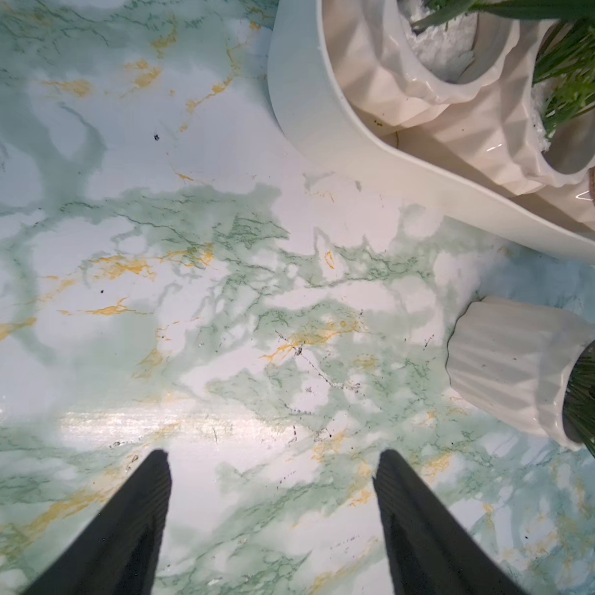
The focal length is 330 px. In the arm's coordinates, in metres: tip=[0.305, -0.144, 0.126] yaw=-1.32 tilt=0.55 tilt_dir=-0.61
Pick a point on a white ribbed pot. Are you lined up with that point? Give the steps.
White ribbed pot: at (484, 129)
Spot straight below the gripper: (186, 348)
Gap right in the image ≈ 0.145 m
Gap up in the image ≈ 0.115 m
Image right, in the arm's axes = (cos(yaw), sin(yaw)) = (cos(-1.32), sin(-1.32)) = (0.248, -0.969)
Image up, in the arm's axes = (-sin(yaw), cos(yaw)) = (0.969, 0.248)
Move = gap right × image right + gap up × image up = 0.145 × (0.248, -0.969) + 0.115 × (0.969, 0.248) = (0.147, -0.112) m
Goal = tip + move = (0.305, -0.144) + (0.147, -0.112) = (0.452, -0.256) m
Distance to move = √(0.147² + (-0.112)²) = 0.185 m
Lined up (within 0.02 m)? 0.185 ≥ 0.02, so no
